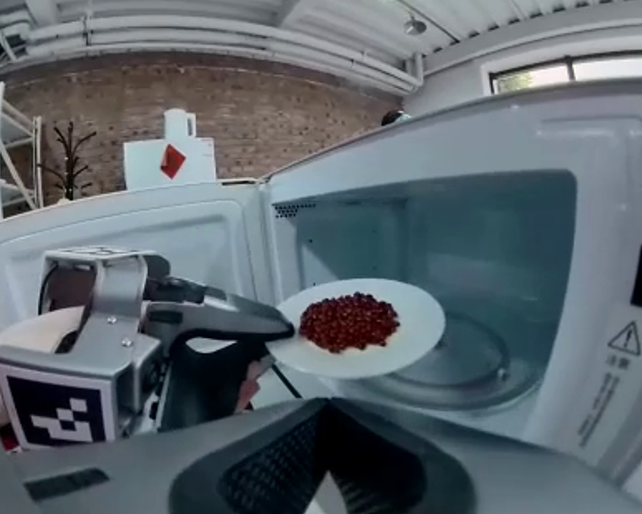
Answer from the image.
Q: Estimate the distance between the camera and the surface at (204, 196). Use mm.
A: About 245 millimeters
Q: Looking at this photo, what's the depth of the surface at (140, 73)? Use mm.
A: About 1388 millimeters
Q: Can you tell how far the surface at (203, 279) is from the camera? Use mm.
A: About 260 millimeters
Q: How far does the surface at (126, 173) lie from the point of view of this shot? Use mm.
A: About 1069 millimeters
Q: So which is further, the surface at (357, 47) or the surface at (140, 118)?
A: The surface at (357, 47)
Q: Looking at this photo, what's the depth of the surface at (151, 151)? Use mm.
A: About 1119 millimeters
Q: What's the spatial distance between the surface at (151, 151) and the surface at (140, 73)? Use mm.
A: About 968 millimeters
